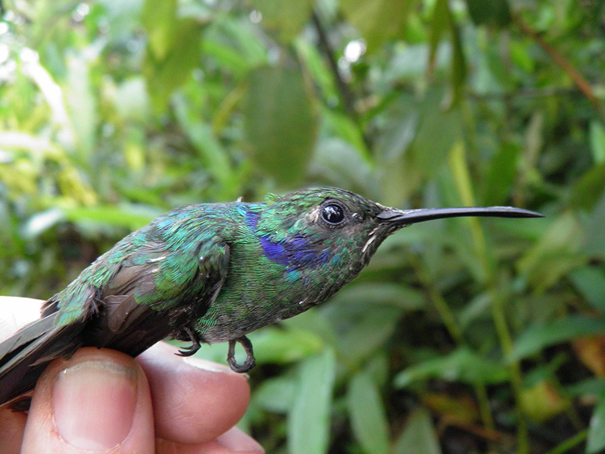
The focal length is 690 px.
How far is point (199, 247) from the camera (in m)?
0.256
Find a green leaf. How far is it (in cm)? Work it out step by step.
Position in the image: (280, 123)
Endpoints: (275, 66), (287, 186)
Size in pixels = √((287 − 275)² + (186 − 66)²) = 121 px
Real size ≈ 8.0 cm
Distance from the camera = focal length × real size / size in pixels = 690 × 8.0 / 121 = 45.6 cm
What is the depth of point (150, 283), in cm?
25.4
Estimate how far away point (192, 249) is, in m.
0.256
